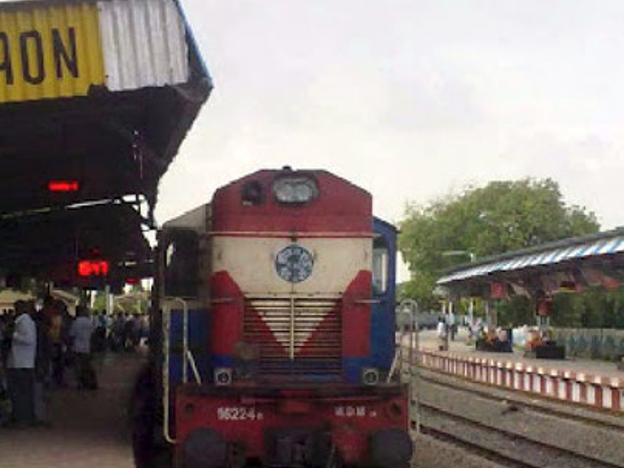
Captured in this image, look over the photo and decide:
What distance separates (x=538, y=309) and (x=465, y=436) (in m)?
23.7

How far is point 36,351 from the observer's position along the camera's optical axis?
587 inches

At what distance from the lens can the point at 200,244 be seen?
10.6 meters

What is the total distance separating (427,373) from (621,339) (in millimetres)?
7291

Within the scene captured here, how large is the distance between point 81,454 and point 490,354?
36154mm

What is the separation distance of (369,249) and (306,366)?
1.24m

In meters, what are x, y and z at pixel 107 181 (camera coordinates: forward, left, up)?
(18.09, 3.28, 0.84)

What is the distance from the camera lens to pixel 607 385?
24.8 meters

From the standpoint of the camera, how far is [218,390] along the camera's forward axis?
30.6 feet

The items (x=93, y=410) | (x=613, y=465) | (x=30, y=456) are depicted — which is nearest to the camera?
(x=30, y=456)

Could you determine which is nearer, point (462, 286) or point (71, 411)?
point (71, 411)

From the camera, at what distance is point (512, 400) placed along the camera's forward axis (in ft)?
88.2

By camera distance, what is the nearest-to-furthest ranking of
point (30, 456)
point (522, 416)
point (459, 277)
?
point (30, 456) → point (522, 416) → point (459, 277)

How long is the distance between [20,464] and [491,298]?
124 ft

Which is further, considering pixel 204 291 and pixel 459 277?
pixel 459 277

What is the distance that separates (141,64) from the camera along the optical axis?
1166 cm

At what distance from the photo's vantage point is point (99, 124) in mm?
13569

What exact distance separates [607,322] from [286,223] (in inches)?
2672

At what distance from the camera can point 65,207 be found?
2104 centimetres

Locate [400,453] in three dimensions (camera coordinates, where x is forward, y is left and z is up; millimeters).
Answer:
(9397, -734, -1816)

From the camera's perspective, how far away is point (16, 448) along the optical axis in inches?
487

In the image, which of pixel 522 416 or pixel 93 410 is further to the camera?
pixel 522 416

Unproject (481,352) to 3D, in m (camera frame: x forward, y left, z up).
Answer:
(48.70, -7.21, -5.08)
